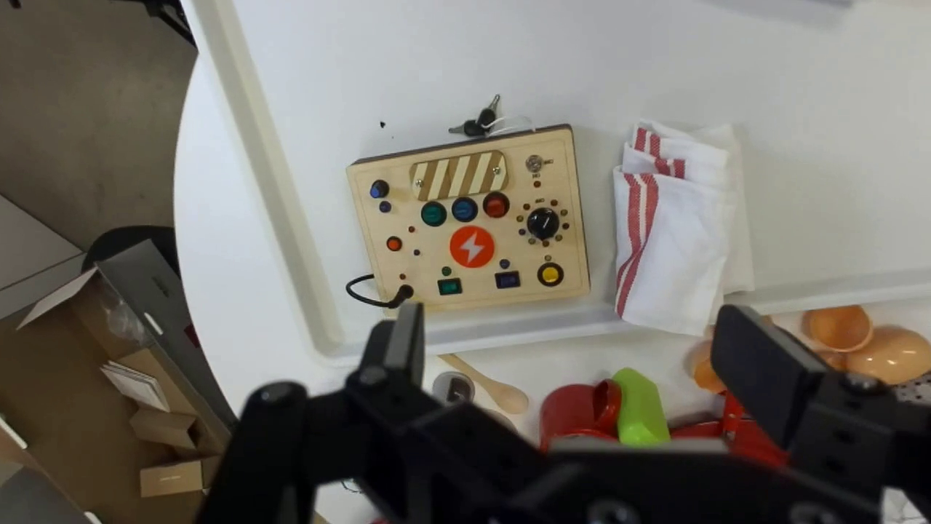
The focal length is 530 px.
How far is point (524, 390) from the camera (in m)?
0.55
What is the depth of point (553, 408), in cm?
52.6
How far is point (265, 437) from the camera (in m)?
0.10
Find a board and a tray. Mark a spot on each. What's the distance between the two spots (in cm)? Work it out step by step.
Board: pixel (507, 241), depth ≈ 46.5 cm
Tray: pixel (436, 65), depth ≈ 44.5 cm
Difference across the image ≈ 15.8 cm
Depth difference = 46.5 - 44.5 = 2.0 cm
Distance = sqrt(difference across the image^2 + depth difference^2) = sqrt(15.8^2 + 2.0^2) = 15.9 cm
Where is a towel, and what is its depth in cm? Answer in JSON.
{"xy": [673, 244], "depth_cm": 41.0}
